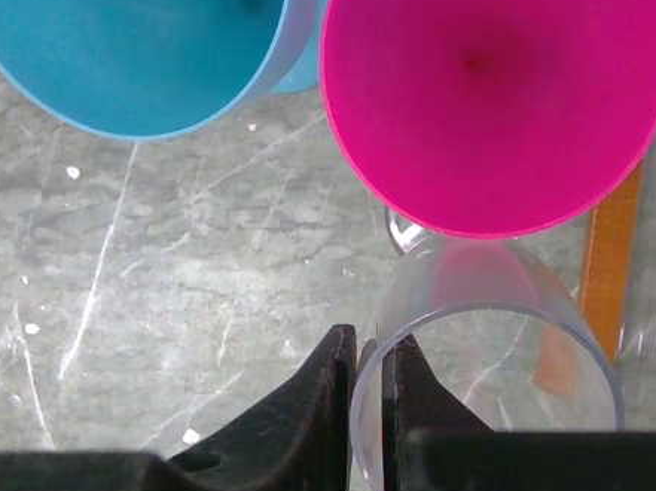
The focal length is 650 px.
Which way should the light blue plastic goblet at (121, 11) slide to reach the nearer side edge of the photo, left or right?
left
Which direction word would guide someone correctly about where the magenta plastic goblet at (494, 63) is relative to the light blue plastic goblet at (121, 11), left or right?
right
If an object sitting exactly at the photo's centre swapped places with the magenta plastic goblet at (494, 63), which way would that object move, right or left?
right
